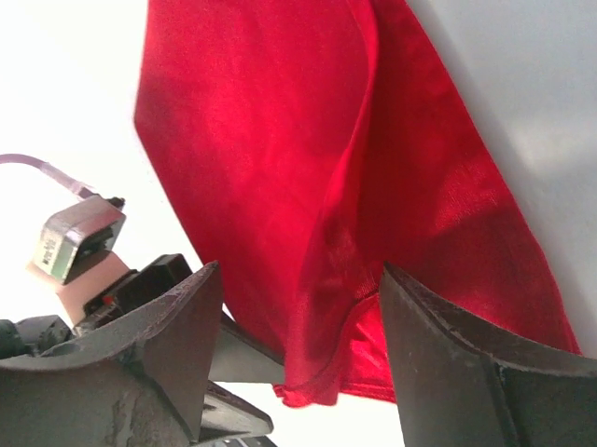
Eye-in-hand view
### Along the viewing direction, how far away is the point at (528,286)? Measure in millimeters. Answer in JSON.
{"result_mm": 110}

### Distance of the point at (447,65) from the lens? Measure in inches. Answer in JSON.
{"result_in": 4.2}

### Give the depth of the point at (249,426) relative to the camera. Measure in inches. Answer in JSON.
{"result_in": 9.5}

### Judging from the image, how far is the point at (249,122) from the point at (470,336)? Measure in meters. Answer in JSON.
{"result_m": 0.143}

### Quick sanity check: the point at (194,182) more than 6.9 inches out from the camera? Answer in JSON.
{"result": true}

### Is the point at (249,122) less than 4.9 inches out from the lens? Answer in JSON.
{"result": false}

